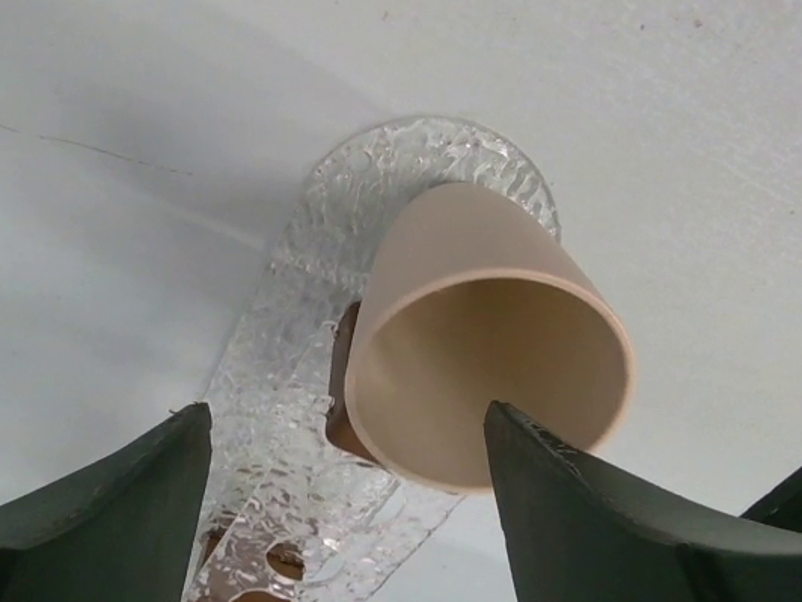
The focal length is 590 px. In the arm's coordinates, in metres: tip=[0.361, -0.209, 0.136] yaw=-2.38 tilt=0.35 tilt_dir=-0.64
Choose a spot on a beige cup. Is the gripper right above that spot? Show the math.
Beige cup: at (478, 311)
Where the gripper would land: (351, 368)
Offset right in the image ~ 0.048 m
Offset up in the image ~ -0.029 m, after correcting for the viewing angle (in raw pixels, the point is above the landing spot)
Image right, in the arm's axes = (cos(yaw), sin(yaw)) = (cos(-2.38), sin(-2.38)) = (-0.724, -0.690)
Image up, in the arm's axes = (-sin(yaw), cos(yaw)) = (0.690, -0.724)
Move = offset right * image right + offset up * image up = 0.048 * (-0.724, -0.690) + (-0.029) * (0.690, -0.724) = (-0.055, -0.012) m
Goal = tip + move = (0.361, -0.209) + (-0.055, -0.012) = (0.306, -0.221) m
Length of the move = sqrt((-0.055)**2 + (-0.012)**2) = 0.056 m
Lined up (within 0.02 m)? 0.056 >= 0.02, so no
